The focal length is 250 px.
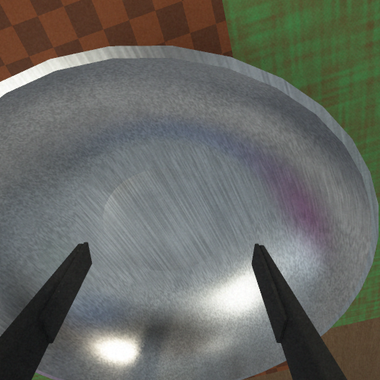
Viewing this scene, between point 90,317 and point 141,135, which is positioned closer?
point 141,135

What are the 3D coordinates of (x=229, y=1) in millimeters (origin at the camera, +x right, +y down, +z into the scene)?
(18, -84, 110)

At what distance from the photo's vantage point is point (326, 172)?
111mm

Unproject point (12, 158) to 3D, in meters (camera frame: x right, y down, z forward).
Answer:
(-0.077, -0.014, 0.108)

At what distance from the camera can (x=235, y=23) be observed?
11.4 centimetres

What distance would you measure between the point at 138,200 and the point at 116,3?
97mm

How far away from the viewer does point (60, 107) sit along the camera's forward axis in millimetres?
98

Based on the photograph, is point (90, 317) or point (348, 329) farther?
point (348, 329)

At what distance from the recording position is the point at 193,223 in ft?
0.523

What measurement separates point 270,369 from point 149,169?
0.255 m

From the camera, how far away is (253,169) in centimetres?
13.6

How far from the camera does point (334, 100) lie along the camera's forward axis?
5.22 inches

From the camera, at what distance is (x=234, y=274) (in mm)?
176

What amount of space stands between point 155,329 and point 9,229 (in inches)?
4.62

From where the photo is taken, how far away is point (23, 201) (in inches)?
5.02

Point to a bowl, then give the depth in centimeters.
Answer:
(170, 213), 15.5 centimeters

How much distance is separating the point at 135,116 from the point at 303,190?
0.093 m

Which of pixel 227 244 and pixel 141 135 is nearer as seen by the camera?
pixel 141 135
